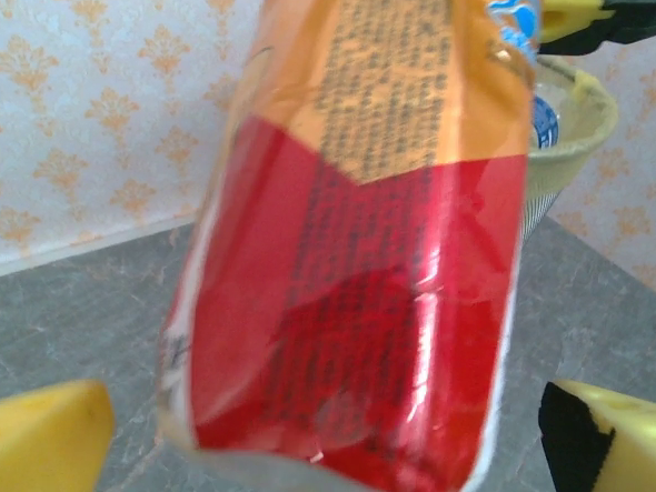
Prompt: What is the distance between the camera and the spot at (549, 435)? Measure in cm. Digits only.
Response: 9.1

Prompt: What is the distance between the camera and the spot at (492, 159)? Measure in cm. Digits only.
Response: 6.9

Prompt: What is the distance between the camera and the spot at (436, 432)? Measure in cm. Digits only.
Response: 5.6

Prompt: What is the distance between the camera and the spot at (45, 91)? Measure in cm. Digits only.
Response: 45.9

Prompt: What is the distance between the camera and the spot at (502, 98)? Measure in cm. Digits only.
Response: 7.3

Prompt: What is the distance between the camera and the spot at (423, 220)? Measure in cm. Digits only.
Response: 6.2

